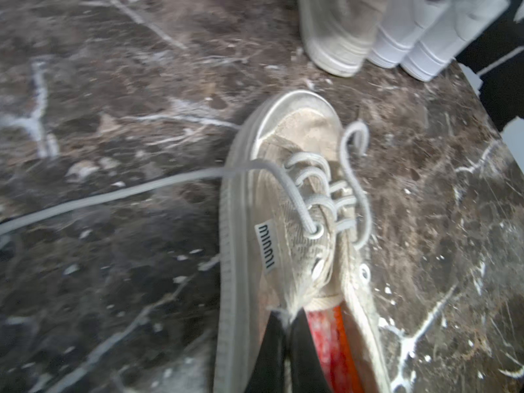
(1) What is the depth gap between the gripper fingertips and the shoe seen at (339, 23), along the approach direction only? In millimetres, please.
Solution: 221
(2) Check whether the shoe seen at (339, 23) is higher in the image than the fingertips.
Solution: yes
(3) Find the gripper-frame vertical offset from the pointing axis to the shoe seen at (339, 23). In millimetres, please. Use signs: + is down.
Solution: -130
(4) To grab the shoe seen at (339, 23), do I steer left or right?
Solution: right
